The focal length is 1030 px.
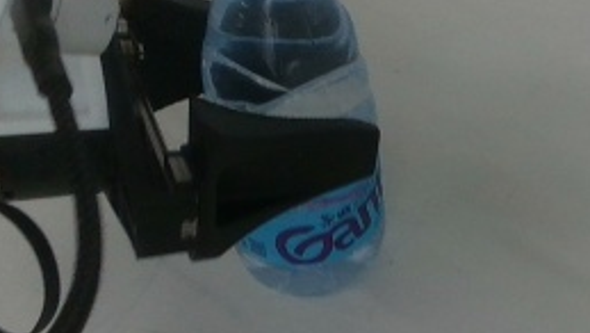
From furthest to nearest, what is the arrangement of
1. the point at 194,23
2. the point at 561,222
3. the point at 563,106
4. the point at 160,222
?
the point at 563,106 → the point at 561,222 → the point at 194,23 → the point at 160,222

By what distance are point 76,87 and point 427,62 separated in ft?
0.80

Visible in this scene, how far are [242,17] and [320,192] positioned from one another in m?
0.07

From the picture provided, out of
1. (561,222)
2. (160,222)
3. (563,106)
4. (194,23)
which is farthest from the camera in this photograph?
(563,106)

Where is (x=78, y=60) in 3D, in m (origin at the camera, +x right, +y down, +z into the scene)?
(-0.067, -0.033, 0.335)

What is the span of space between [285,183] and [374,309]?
8.5 cm

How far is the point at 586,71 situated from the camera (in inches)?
20.37

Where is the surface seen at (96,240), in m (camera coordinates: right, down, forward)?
(-0.071, 0.027, 0.382)

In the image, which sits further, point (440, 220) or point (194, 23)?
point (440, 220)

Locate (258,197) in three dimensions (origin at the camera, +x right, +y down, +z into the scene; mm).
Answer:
(-12, 11, 361)

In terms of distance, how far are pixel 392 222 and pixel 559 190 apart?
3.06 inches

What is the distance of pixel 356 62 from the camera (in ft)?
1.21

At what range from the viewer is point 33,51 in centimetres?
30.3

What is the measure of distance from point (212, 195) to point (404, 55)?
22.4 centimetres

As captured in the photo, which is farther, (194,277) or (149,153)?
(194,277)

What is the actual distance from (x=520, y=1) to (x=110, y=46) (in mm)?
290

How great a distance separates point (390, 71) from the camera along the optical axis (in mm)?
534

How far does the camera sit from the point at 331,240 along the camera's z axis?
1.301ft

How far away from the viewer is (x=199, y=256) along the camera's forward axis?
1.177 ft

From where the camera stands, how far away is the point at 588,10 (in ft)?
1.82

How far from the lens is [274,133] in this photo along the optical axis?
351 millimetres

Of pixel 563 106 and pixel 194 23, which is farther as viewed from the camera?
pixel 563 106

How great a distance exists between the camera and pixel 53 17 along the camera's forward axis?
0.31m
